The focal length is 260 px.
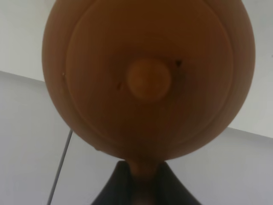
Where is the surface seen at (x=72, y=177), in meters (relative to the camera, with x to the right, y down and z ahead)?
(-0.113, 0.137, 0.468)

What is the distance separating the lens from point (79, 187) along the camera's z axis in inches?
18.48

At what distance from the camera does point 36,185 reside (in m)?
0.469

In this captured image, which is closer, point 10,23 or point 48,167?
point 10,23

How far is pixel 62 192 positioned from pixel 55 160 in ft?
0.201

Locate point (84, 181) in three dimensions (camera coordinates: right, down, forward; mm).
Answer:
(-92, 143, 467)

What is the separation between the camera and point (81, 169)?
18.30 inches

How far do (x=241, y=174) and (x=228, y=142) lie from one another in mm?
55

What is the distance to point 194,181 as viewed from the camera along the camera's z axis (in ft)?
1.471

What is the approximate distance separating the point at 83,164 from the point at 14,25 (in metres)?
0.262

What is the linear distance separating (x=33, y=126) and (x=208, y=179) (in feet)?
1.035

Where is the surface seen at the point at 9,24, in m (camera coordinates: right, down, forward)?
(-0.143, -0.086, 0.297)

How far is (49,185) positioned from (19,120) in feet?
0.424

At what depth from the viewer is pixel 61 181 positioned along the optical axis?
1.544 feet

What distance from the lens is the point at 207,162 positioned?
449 millimetres

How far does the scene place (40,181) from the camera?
46.9cm

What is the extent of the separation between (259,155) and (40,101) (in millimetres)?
376

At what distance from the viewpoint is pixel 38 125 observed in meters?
0.453

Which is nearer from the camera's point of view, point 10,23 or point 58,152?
point 10,23

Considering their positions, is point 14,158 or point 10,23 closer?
point 10,23

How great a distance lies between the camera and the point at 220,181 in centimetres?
44.2
